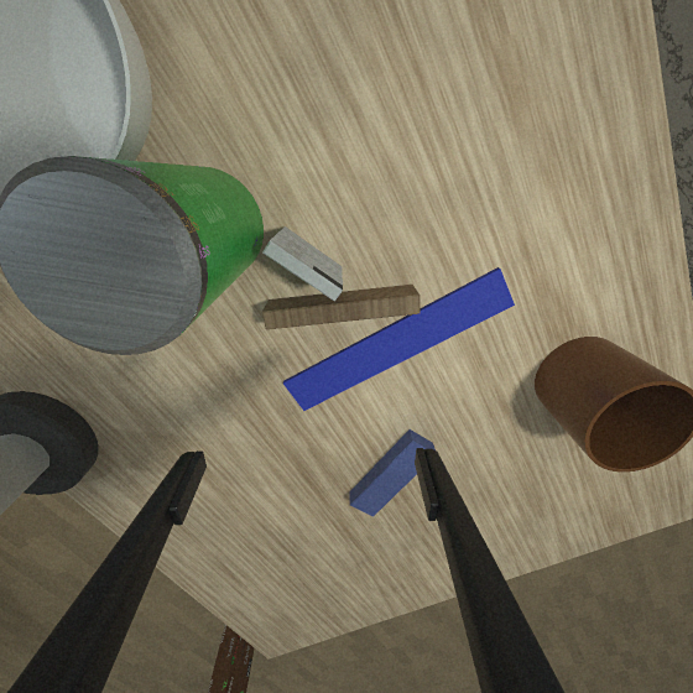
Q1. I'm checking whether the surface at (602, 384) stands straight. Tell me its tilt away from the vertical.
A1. roughly 0 deg

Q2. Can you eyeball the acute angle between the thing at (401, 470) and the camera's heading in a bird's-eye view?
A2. roughly 37 deg

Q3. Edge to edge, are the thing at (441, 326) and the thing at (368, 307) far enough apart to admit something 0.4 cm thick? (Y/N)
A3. Y

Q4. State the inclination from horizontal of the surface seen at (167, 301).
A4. roughly 0 deg

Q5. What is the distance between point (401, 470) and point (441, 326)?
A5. roughly 12.6 cm

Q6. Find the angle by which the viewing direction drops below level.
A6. roughly 65 deg

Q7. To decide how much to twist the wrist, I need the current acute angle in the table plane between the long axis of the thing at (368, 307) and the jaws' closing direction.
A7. roughly 6 deg

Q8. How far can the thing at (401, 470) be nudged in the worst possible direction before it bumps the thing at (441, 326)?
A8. roughly 6.1 cm

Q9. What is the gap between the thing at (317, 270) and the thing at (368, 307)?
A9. roughly 1.2 cm

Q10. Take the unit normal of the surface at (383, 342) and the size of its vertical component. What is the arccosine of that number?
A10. roughly 0 deg

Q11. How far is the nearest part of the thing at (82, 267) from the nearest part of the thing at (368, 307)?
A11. roughly 2.5 cm

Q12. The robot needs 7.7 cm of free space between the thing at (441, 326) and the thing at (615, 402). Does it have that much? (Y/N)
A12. N

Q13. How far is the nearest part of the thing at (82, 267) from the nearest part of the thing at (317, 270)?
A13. roughly 0.9 cm

